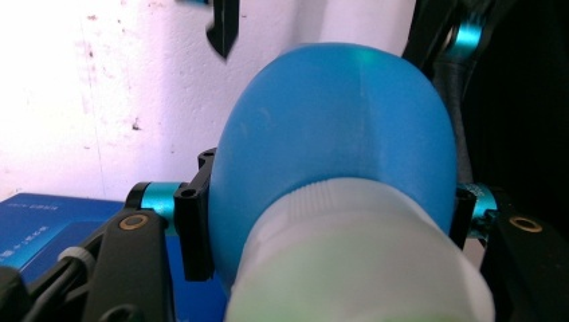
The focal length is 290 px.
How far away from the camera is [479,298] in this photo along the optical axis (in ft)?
0.18

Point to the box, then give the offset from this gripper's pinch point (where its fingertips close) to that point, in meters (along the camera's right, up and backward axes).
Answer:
(47, 222), offset (-0.229, -0.049, -0.154)

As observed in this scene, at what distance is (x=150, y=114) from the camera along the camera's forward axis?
0.942ft

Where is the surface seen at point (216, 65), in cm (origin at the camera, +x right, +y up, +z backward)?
(-6.4, 9.0, -27.3)

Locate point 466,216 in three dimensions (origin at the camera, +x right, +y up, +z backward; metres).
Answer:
(0.062, -0.019, -0.098)

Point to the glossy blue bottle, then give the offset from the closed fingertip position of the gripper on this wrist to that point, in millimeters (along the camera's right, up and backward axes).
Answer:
(336,134), offset (5, 15, 32)

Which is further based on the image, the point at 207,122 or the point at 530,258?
the point at 207,122

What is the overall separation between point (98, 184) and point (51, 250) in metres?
0.09

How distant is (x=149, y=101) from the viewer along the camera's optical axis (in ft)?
0.93

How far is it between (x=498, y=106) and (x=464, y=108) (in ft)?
0.11

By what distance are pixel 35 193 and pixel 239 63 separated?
260 mm

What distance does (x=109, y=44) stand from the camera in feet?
0.87

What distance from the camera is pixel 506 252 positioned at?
76mm

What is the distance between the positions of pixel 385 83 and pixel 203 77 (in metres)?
0.23

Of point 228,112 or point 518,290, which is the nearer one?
point 518,290

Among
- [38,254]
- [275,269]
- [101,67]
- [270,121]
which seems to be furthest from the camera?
[101,67]

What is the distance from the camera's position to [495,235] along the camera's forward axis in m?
0.08

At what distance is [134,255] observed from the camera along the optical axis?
72 mm

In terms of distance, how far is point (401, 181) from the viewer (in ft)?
0.27
